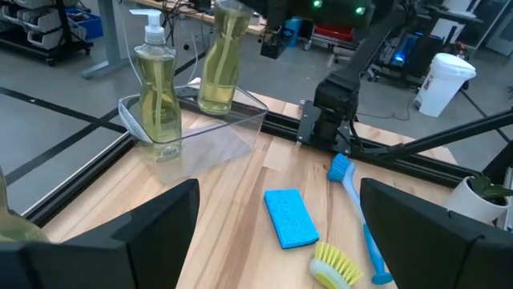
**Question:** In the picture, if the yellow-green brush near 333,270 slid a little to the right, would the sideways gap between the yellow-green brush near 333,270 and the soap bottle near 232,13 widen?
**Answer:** Yes

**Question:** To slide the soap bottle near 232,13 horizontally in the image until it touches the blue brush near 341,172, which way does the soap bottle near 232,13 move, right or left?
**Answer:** Right

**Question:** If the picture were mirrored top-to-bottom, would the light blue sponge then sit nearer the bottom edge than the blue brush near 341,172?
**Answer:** No

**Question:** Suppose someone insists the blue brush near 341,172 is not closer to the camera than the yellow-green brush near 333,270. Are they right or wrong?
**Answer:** Right

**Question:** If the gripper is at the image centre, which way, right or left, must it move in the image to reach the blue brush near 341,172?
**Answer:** Right

